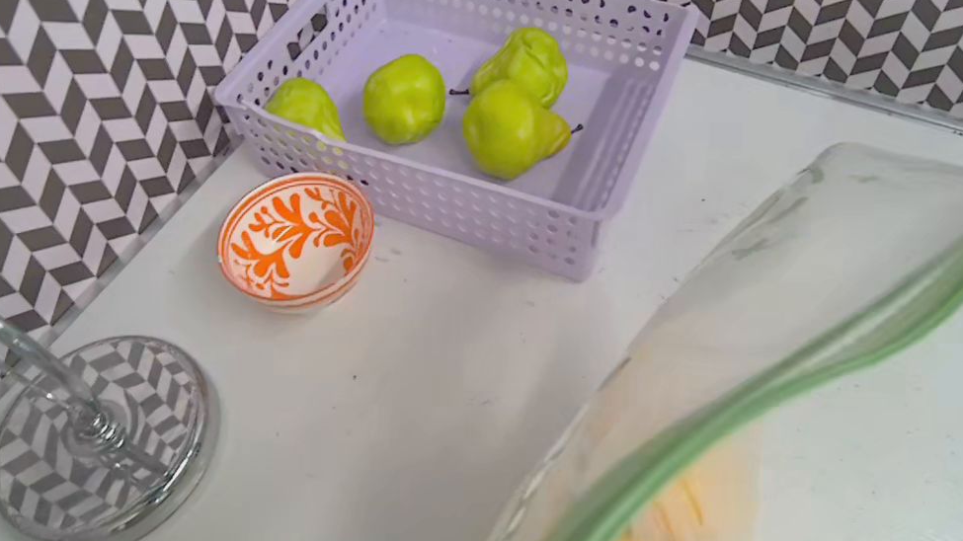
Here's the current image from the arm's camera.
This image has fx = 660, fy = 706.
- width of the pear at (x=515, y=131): 6.7 centimeters
